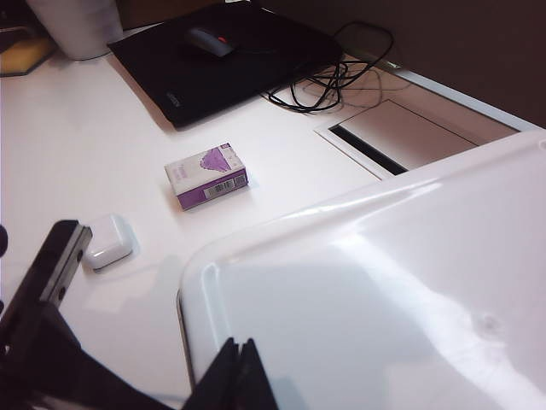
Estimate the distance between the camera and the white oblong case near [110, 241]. approximately 360 millimetres
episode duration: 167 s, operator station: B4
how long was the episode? 167 s
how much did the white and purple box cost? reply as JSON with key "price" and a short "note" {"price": null, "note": "can't tell the price from the photo"}
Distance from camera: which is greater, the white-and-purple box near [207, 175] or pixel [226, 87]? pixel [226, 87]
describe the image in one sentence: A white table holds a small white and purple box, a small white case, a black mat with a mouse on it, some black cables and a large white tray-like object, with dark gripper parts at the lower left.
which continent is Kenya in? Kenya is in Africa.
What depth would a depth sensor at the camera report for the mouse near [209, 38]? approximately 608 millimetres
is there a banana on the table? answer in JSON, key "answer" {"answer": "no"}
